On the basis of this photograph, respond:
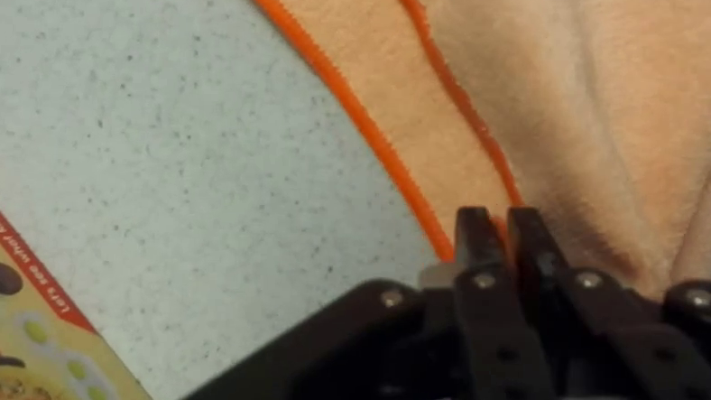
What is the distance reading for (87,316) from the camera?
270 mm

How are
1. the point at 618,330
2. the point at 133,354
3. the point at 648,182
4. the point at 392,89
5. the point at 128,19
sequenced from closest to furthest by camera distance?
1. the point at 618,330
2. the point at 648,182
3. the point at 392,89
4. the point at 128,19
5. the point at 133,354

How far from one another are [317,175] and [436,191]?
0.140 feet

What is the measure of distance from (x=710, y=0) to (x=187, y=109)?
171mm

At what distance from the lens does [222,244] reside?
24.3cm

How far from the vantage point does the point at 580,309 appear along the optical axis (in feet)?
0.389

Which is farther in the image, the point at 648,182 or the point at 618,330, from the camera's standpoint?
the point at 648,182

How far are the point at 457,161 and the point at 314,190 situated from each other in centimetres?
5.2

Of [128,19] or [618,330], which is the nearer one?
[618,330]

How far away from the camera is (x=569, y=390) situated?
5.05 inches

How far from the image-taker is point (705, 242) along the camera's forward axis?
7.01 inches

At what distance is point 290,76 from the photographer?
0.734ft

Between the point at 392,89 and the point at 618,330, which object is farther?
the point at 392,89

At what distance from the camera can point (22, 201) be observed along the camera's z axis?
0.274 m

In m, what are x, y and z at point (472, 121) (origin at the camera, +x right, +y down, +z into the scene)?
(0.036, -0.024, 0.202)

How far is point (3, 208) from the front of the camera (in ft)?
0.912

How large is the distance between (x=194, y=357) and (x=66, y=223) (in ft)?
0.247

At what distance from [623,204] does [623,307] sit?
64mm

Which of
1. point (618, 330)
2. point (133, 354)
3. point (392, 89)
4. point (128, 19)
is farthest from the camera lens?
point (133, 354)

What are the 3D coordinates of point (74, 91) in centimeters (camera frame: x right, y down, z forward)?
(-10.9, -4.2, 25.7)

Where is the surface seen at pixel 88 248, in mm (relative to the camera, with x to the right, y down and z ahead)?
(-105, 19, 265)

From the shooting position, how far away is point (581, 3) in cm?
18.0

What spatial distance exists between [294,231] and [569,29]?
0.369 ft
